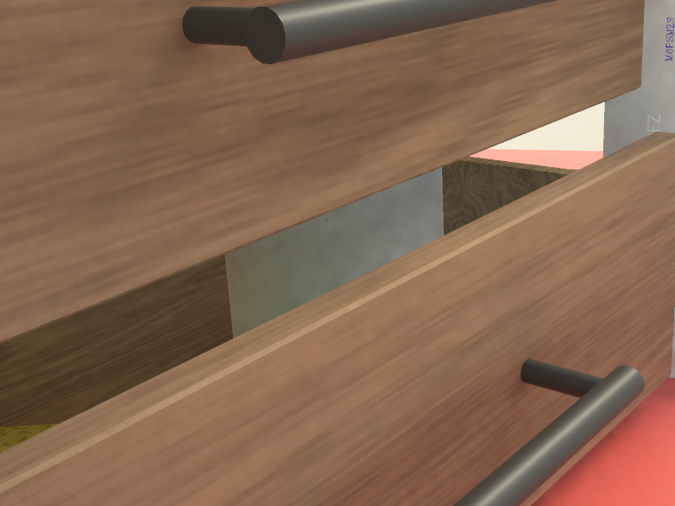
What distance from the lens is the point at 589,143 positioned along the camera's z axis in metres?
3.335

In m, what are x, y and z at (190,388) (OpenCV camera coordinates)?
(-0.031, 0.028, 0.208)

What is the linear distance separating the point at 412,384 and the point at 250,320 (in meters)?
0.127

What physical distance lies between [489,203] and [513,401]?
14.9 centimetres

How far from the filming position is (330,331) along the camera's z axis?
9.47 inches

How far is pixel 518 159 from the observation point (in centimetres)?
85.3

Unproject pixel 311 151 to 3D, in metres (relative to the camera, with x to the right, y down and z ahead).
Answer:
(-0.006, -0.026, 0.253)

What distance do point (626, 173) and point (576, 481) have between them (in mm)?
119

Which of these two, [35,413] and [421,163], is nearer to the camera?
[421,163]

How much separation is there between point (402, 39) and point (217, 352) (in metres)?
0.105

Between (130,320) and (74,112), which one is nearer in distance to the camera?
(74,112)

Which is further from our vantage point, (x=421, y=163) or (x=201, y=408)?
(x=421, y=163)

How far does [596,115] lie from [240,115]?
3.226m

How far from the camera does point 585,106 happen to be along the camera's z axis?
36.6 centimetres

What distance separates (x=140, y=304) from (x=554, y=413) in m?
0.214

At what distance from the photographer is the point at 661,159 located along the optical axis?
0.382 m

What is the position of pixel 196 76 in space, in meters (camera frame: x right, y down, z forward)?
(-0.031, -0.039, 0.219)

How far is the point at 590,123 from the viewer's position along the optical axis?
10.867ft

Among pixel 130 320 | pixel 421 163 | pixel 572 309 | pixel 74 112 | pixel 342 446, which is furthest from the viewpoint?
pixel 130 320

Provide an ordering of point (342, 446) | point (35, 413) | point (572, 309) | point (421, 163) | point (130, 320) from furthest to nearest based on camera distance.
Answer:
1. point (130, 320)
2. point (35, 413)
3. point (572, 309)
4. point (421, 163)
5. point (342, 446)

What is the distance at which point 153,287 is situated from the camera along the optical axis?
1.573 ft

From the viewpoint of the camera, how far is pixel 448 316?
0.281 m

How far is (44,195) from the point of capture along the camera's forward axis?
194 mm
